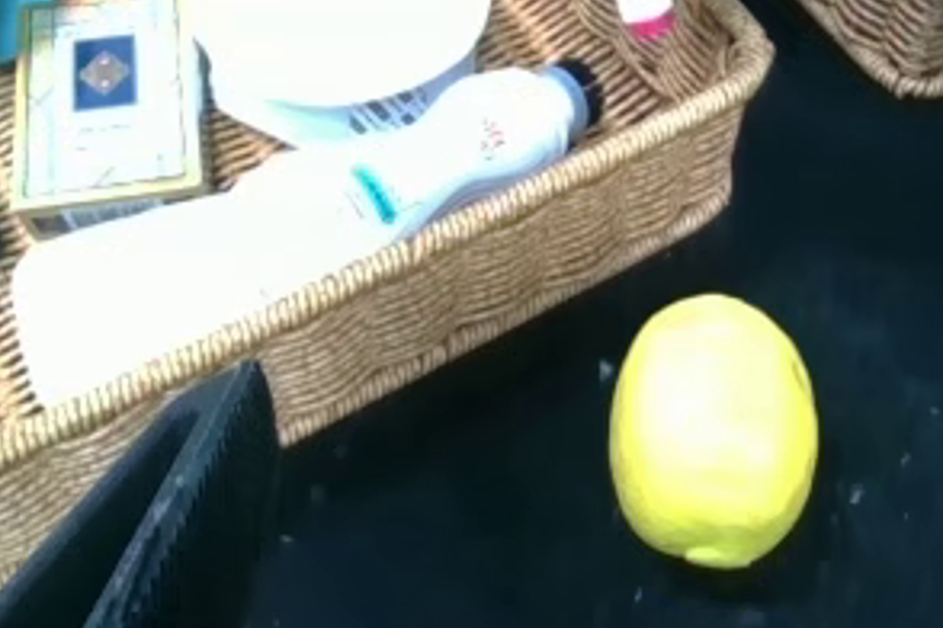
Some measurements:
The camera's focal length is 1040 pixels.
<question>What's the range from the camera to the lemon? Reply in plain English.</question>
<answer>The range from the camera to the lemon is 0.279 m.</answer>
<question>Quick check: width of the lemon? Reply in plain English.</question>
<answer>The width of the lemon is 0.058 m.</answer>
